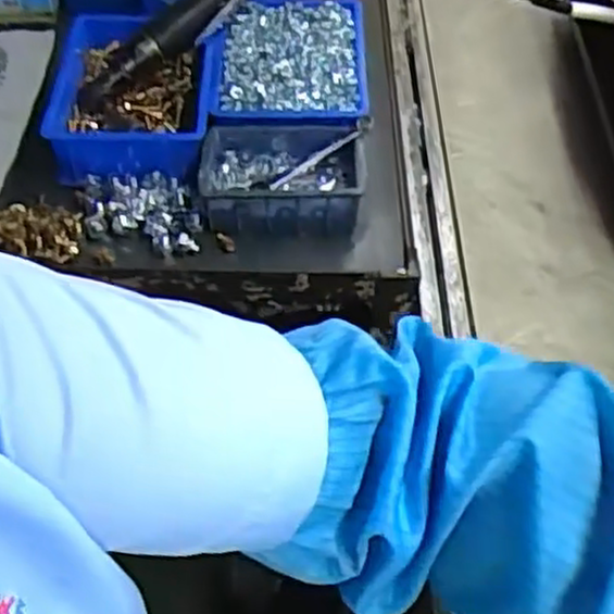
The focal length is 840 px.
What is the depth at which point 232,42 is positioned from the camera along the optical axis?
852mm

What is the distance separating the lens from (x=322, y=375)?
1.032ft

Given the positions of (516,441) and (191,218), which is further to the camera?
(191,218)

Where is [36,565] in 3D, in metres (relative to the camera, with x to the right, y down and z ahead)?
(-0.084, 0.081, 0.258)

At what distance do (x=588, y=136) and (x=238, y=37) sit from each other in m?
0.38

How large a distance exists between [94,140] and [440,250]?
333 mm

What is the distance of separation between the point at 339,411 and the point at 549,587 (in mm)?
91

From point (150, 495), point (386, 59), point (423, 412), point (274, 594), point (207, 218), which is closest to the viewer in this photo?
point (150, 495)

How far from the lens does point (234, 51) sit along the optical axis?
0.84 m

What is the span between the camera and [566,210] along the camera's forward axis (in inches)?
31.92

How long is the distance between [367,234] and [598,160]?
0.26m

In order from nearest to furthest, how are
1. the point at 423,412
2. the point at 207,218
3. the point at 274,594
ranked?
1. the point at 423,412
2. the point at 207,218
3. the point at 274,594

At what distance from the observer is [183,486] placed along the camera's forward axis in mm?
272

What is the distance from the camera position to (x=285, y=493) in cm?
28.4

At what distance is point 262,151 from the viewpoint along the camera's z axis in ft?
2.62

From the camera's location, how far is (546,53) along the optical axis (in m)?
0.99

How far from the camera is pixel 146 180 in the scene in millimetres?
770

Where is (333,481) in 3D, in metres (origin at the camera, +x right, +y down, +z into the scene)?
(0.009, 0.063, 0.303)

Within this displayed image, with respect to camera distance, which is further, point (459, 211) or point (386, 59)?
point (386, 59)

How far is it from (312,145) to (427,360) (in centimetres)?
50.7

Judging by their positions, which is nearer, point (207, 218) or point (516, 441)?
point (516, 441)

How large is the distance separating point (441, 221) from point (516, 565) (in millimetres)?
539

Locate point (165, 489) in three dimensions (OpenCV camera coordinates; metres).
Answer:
(-0.046, 0.059, 0.270)
